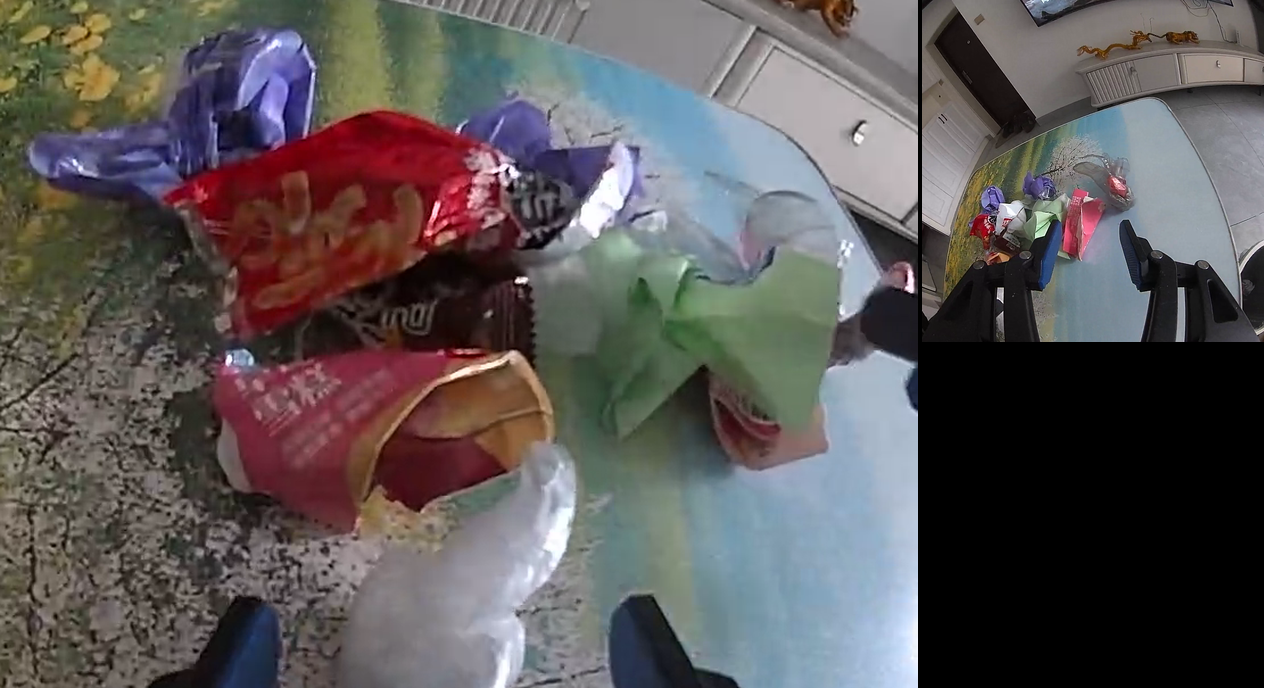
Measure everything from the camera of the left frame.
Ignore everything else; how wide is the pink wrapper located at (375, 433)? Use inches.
~1.2 in
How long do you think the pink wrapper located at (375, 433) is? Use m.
~0.072 m
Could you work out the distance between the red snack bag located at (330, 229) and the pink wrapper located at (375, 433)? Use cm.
~4.7 cm
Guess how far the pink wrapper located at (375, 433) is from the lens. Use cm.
~13.2 cm
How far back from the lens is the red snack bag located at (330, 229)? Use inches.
~5.7 in
